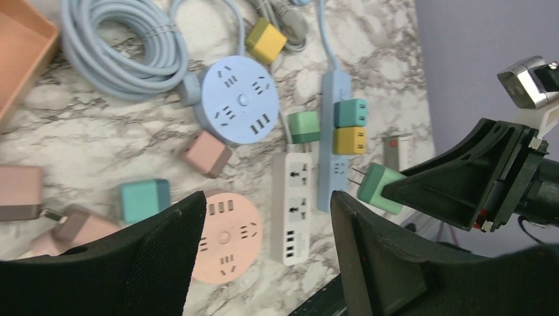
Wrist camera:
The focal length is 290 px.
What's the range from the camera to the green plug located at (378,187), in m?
0.293

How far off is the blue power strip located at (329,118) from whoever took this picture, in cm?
45.3

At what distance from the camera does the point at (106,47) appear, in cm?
23.3

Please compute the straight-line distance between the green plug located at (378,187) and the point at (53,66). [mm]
332

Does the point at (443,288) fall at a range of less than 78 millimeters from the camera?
Yes.

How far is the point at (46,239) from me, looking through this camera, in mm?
234

